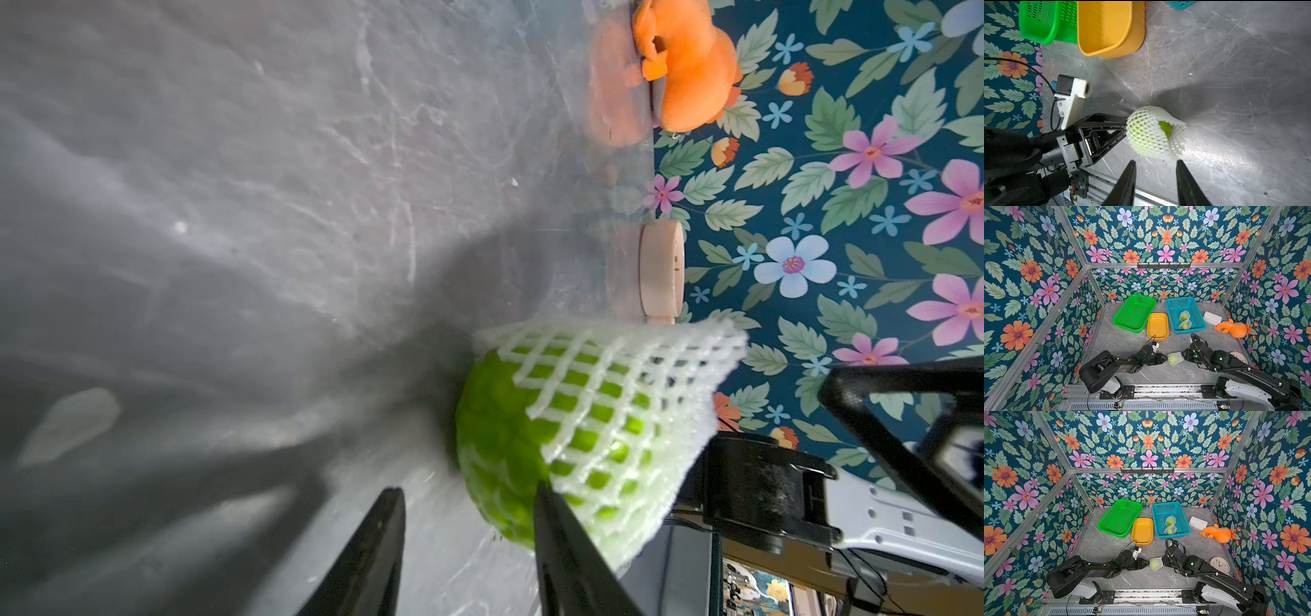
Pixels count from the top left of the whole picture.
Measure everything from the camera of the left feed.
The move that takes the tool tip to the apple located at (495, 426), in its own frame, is 6 millimeters to the right, 6 millimeters up and 21 millimeters forward.
